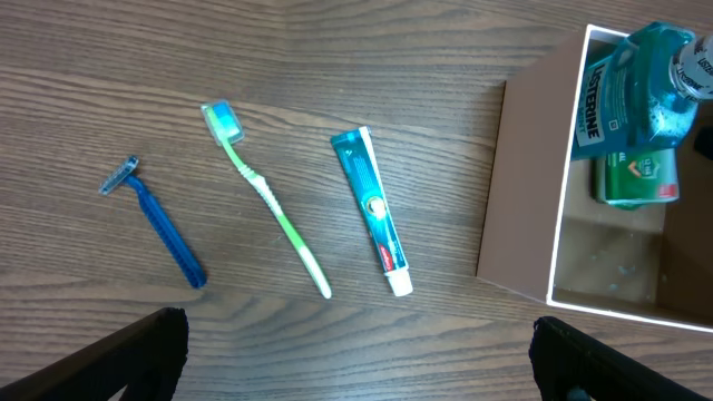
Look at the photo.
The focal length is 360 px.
Which way across the photo must the toothpaste be dragged so that it reaches the teal bottle? Pick right or left.
[1] right [2] left
Answer: [1]
In comparison to the teal bottle, how is the toothpaste placed relative to the camera: farther or closer?
[1] closer [2] farther
Answer: [2]
